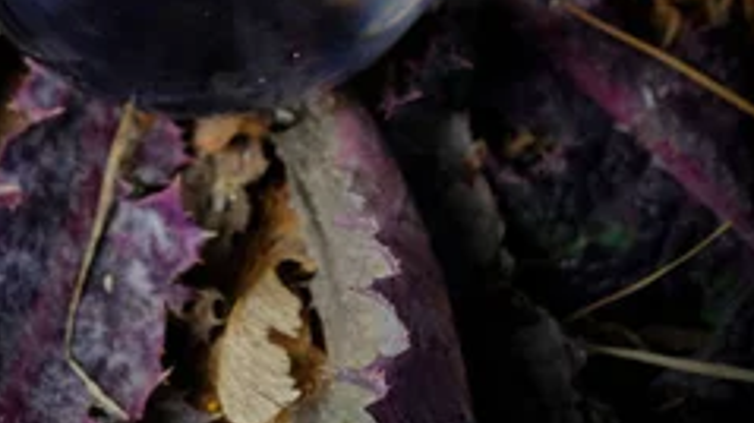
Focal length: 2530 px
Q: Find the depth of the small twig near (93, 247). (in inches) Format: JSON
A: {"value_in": 15.6}
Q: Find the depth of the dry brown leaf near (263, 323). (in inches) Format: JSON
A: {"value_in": 15.6}
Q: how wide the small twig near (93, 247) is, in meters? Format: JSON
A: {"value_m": 0.002}
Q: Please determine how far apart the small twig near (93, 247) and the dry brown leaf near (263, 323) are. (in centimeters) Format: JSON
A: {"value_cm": 2.9}
